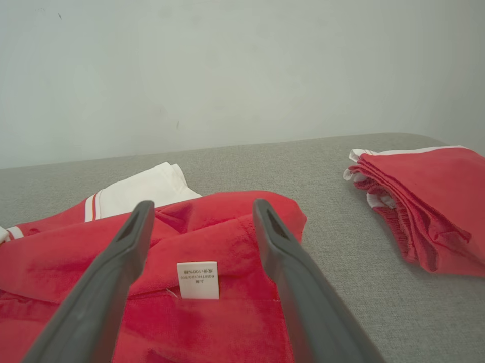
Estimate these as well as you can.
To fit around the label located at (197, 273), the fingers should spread 26 millimeters.
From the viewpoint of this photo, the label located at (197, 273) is 164 millimeters away.
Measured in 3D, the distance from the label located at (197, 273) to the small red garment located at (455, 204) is 209 millimeters.
